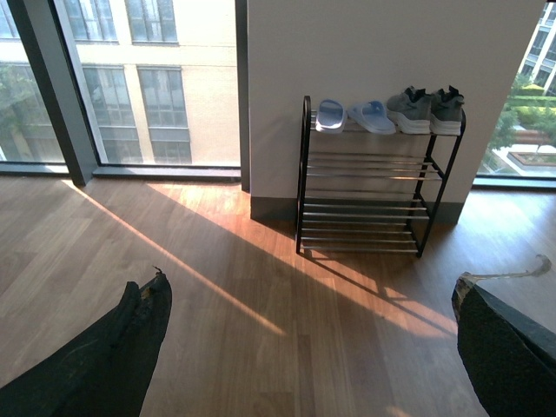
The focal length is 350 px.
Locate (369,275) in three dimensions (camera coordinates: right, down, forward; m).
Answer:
(0.305, 0.207, 1.150)

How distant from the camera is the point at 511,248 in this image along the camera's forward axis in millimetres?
1297

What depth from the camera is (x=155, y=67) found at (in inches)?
60.48

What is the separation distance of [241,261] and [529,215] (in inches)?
49.92

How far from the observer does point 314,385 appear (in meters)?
0.848

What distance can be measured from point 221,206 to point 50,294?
70.6 centimetres

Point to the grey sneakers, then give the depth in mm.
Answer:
(425, 109), 968 mm

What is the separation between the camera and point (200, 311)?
1025mm

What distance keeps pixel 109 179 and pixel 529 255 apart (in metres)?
1.883

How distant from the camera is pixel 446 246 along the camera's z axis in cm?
129.4

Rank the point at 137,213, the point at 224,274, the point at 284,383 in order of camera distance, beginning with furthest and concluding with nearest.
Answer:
the point at 137,213 → the point at 224,274 → the point at 284,383

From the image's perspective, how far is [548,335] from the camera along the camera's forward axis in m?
0.074

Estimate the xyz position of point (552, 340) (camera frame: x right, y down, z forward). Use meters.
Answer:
(0.058, 0.027, 0.073)

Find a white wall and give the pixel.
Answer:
(391, 52)

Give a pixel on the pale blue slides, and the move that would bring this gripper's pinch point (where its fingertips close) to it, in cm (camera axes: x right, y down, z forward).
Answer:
[352, 115], offset (22.1, -32.1, 96.5)

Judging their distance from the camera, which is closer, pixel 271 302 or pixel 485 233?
pixel 271 302

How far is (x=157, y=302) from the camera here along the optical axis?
9.0 cm

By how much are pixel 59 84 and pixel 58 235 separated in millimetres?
686

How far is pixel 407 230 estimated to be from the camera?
4.516ft
